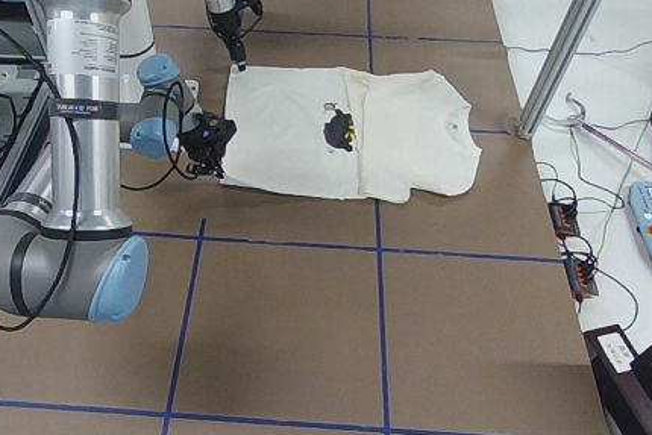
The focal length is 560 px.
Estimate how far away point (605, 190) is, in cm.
148.9
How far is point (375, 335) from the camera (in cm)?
111.7
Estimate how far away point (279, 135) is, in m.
1.467
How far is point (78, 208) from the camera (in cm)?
69.3
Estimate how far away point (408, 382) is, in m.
1.060
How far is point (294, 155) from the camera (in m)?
1.420
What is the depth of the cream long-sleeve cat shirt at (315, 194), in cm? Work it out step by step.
Edge pixels: (223, 185), (407, 203)
Actual span ~ 43.5 cm
Span in the image = sqrt((407 - 223)**2 + (203 - 185)**2) = 185 px
Distance from the camera = focal length * actual span / span in the image = 560 * 43.5 / 185 = 131.7 cm
